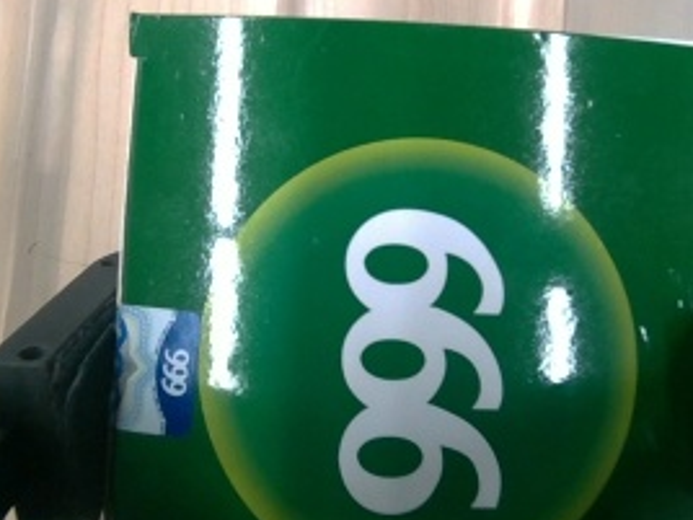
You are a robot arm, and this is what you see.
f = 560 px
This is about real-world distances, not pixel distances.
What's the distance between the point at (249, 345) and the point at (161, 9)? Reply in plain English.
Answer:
My estimate is 156 mm.
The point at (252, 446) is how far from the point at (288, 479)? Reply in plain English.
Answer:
I'd say 6 mm.
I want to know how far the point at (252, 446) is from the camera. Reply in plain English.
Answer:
The point at (252, 446) sits about 71 mm away.
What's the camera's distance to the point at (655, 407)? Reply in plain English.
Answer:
73 mm, roughly.
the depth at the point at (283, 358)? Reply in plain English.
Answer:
Its depth is about 70 mm.
